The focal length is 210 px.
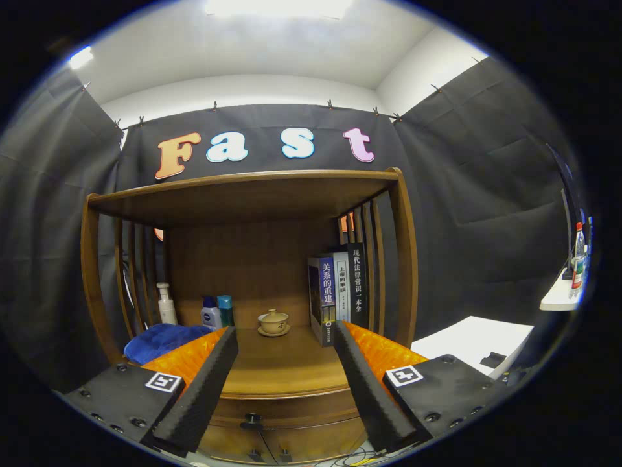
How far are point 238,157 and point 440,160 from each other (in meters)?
1.293

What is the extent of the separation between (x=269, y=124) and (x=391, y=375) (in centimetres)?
140.4

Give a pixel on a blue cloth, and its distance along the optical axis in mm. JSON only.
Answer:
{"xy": [157, 340], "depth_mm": 326}

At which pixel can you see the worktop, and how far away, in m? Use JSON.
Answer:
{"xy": [283, 370], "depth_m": 0.350}

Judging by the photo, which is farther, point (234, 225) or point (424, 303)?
point (424, 303)

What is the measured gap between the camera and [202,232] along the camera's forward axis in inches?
24.77

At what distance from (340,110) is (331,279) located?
1398mm

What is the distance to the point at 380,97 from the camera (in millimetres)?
1636

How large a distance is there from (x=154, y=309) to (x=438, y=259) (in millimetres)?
1397

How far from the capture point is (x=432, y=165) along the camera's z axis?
1206 millimetres

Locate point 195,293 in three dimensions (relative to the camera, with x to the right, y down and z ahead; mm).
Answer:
(-373, 226, 597)

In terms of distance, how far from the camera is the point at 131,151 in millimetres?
894

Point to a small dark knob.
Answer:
(251, 419)

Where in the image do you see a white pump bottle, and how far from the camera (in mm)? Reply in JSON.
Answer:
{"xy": [164, 304], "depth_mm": 462}

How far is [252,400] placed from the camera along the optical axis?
0.777 ft

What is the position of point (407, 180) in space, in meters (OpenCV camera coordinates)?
(0.639, -0.394, 1.246)

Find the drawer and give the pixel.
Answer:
[278, 425]

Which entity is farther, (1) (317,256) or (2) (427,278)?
(2) (427,278)

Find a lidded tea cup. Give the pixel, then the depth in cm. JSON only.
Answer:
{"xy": [273, 322], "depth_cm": 53.2}

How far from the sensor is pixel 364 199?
485 mm

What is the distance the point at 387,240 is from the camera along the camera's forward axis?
109.0cm

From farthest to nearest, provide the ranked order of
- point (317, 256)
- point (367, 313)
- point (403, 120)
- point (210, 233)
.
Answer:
point (403, 120) > point (210, 233) > point (317, 256) > point (367, 313)

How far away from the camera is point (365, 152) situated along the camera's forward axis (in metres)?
1.233
